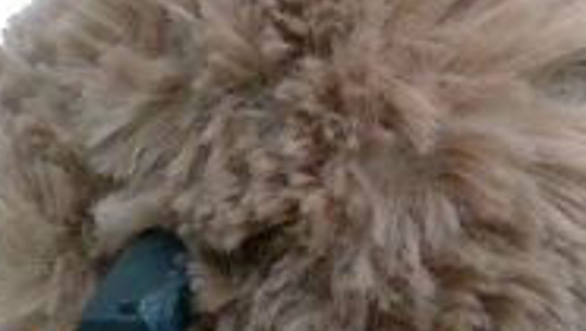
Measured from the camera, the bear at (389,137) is 73 mm away.
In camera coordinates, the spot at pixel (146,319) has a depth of 67 mm.
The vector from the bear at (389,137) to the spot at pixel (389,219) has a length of 9 mm.
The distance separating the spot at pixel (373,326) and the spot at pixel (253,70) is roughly 31 mm.
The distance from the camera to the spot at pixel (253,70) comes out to 78 mm.
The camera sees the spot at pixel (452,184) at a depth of 71 mm.
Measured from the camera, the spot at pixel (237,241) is 73 mm away.
